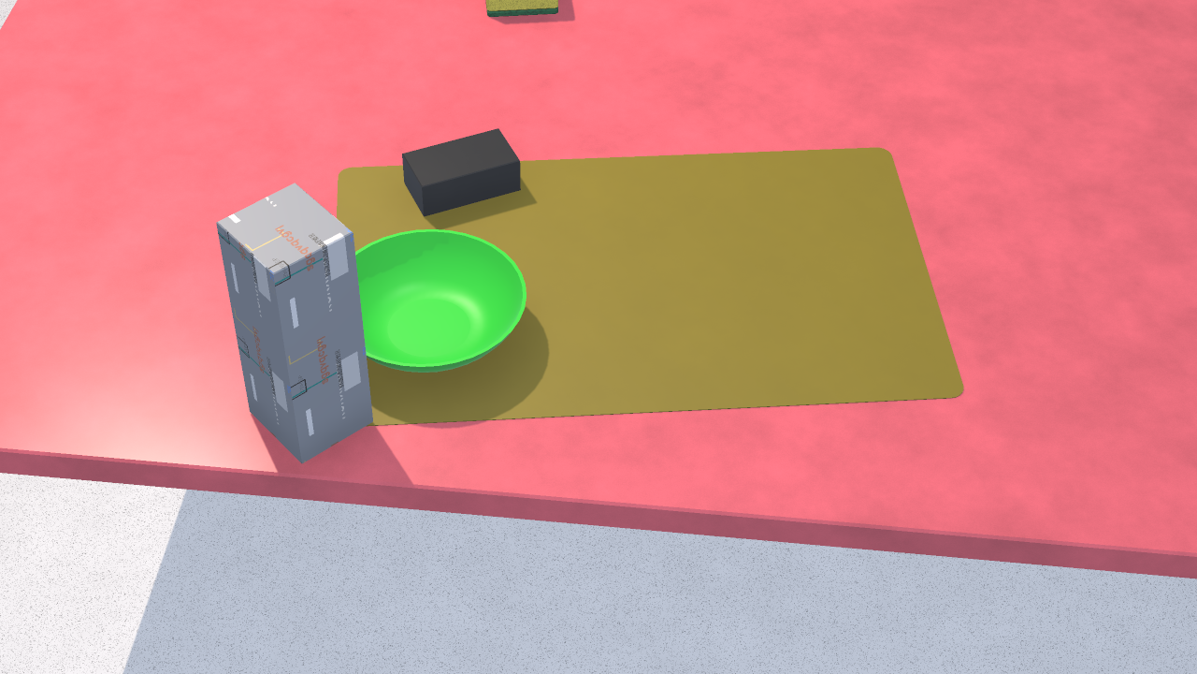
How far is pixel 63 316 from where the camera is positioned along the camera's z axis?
146.2 cm

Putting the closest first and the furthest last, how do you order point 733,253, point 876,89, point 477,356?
point 477,356 < point 733,253 < point 876,89

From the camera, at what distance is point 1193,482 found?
53.36 inches

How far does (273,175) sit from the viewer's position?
159.4cm

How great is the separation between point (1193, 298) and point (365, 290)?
693 mm

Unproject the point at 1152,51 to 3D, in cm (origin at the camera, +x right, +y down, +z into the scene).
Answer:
(54.4, -27.9, 175.0)

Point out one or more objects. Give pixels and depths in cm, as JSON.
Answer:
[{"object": "bowl", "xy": [436, 299], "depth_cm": 147.8}]

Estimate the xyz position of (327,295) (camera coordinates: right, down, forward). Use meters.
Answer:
(-0.192, -0.030, 1.264)

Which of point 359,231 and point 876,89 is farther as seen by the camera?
point 876,89

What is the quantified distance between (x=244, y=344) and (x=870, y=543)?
48.9cm

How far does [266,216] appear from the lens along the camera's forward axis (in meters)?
1.256

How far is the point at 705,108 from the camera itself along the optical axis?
167.5 centimetres

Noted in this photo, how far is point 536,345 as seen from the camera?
144.6 centimetres

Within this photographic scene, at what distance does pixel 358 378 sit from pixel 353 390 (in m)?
0.011

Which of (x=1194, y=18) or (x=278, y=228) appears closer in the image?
(x=278, y=228)

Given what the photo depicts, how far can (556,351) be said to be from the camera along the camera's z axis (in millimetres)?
1442

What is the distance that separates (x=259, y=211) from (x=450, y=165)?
0.319m

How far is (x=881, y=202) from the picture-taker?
158.1 cm
